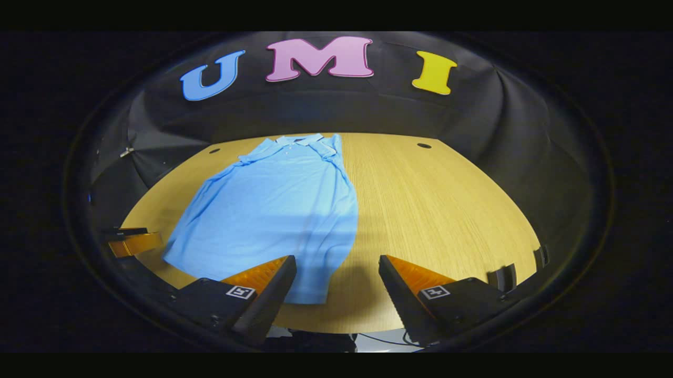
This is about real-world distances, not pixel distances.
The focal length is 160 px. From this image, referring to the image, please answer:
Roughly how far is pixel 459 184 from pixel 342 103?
0.516m

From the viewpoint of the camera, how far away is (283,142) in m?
0.541

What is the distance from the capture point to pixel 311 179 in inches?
13.08

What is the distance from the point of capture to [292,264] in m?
0.138

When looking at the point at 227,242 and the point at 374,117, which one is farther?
the point at 374,117

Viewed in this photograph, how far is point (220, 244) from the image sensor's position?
194 millimetres

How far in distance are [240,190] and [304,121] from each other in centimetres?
45.1

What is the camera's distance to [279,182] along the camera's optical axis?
1.064 feet

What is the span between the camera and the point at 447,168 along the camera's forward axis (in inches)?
15.25

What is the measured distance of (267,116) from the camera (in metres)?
0.525

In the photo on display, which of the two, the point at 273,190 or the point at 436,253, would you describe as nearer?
the point at 436,253

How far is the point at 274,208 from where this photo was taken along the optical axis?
263mm

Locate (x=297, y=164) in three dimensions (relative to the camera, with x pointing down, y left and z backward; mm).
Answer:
(-109, 100, -389)

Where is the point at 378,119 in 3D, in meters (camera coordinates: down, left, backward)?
(-0.386, -0.174, -0.559)

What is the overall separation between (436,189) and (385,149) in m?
0.251

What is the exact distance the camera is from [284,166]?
381mm

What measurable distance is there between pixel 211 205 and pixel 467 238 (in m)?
0.513

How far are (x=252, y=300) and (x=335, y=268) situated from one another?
13.2 centimetres

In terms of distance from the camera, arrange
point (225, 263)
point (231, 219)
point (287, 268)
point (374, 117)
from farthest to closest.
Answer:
point (374, 117) > point (231, 219) > point (225, 263) > point (287, 268)

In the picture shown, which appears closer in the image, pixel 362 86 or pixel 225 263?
pixel 225 263

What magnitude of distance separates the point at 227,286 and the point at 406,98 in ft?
2.398

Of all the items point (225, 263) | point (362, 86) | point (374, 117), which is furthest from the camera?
point (374, 117)

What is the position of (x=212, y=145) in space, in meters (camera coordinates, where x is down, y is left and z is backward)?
(-0.366, 0.710, -0.612)
